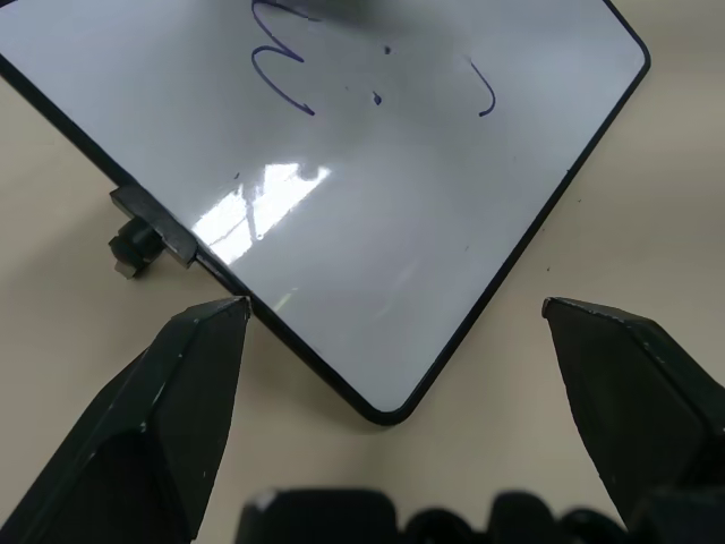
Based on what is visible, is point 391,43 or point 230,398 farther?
point 391,43

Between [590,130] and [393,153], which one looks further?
[590,130]

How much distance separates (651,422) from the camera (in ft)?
0.223

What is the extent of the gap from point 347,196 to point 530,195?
0.267ft

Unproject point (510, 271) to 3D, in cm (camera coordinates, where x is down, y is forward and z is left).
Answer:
(-0.2, 18.4, -6.1)

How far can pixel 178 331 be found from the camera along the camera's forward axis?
7.3cm

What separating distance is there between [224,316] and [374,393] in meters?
0.063

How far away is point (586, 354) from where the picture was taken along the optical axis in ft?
0.284

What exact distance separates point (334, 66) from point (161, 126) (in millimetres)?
65

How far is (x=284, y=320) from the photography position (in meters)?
0.131

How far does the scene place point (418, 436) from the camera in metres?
0.151

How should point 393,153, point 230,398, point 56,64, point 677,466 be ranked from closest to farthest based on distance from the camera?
1. point 677,466
2. point 230,398
3. point 56,64
4. point 393,153

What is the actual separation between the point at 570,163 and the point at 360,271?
0.117m

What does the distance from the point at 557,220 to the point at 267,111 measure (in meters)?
0.132

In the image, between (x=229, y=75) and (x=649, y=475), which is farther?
(x=229, y=75)

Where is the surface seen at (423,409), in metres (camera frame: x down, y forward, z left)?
(0.047, 0.156, -0.021)

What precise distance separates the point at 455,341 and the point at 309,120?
0.292 feet

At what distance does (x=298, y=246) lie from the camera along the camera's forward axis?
0.453 ft

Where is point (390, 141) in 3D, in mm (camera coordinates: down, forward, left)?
(-49, 160, -10)

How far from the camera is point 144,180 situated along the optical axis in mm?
124

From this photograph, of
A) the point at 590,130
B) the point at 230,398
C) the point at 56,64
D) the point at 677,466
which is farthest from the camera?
the point at 590,130

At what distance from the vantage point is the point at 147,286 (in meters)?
0.182

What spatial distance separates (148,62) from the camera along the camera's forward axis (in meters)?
0.131
